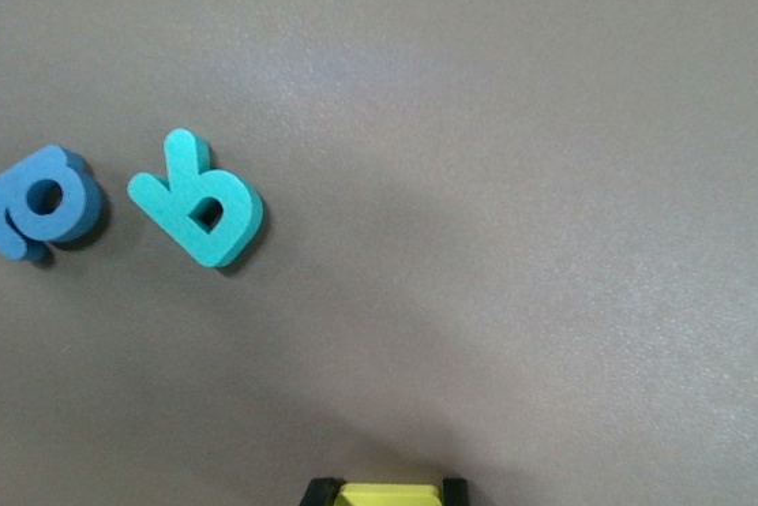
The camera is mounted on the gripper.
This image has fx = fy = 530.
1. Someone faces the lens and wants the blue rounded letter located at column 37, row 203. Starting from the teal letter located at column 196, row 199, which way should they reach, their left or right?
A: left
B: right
B
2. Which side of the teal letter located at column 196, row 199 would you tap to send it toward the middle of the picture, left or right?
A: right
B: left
B
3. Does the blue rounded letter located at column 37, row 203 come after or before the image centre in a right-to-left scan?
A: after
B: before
A
